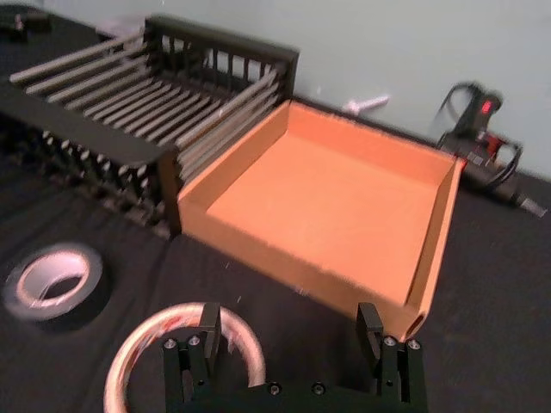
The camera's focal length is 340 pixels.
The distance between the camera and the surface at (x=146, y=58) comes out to 45.2 cm.
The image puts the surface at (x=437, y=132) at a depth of 44.4 cm.
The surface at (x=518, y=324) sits 25.5 cm from the camera.
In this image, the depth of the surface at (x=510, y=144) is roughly 36.4 cm.
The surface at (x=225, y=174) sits 32.0 cm from the camera.
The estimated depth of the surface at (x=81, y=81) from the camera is 40.6 cm.
